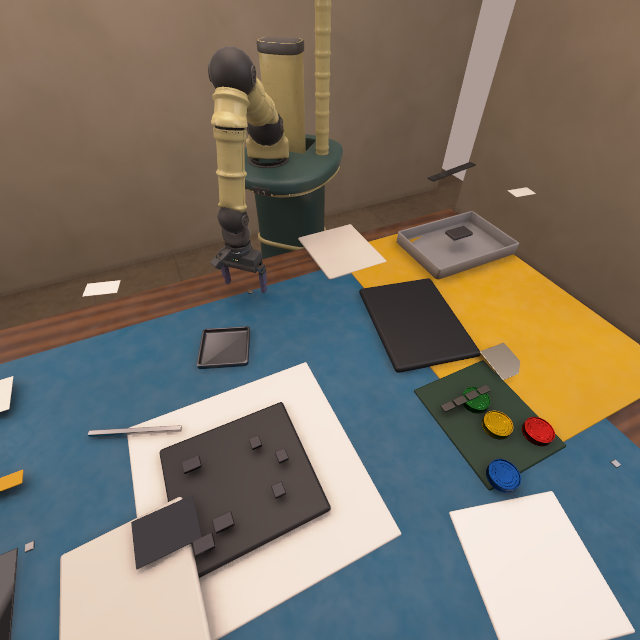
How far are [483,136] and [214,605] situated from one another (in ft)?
9.161

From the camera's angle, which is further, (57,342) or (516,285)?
(516,285)

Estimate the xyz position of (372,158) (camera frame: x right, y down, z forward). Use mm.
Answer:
(380, -1170, 2669)

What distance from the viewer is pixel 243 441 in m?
0.787

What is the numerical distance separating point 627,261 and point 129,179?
270.1 cm

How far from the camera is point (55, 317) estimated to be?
3.518ft

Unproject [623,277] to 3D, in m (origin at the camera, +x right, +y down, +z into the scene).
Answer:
(1.589, -0.223, 1.928)

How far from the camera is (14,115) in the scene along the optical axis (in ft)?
5.554

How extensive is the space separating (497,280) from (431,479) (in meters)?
0.711

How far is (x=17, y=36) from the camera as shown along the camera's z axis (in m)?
1.536

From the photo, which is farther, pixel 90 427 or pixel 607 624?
pixel 90 427

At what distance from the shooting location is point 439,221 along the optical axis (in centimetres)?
135.1

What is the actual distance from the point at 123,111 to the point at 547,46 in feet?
7.248

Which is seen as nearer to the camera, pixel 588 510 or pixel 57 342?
pixel 588 510

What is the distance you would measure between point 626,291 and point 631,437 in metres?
1.503

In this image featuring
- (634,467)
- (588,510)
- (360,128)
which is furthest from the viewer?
(360,128)

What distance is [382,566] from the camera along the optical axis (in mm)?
646

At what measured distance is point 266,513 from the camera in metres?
0.689

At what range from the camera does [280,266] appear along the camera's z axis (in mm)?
1240

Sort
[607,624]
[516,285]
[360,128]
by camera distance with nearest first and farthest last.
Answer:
[607,624] < [516,285] < [360,128]

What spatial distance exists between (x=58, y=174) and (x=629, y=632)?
102.37 inches

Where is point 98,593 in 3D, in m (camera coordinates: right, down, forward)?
(-0.365, 0.451, 0.607)

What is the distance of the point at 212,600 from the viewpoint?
610 millimetres
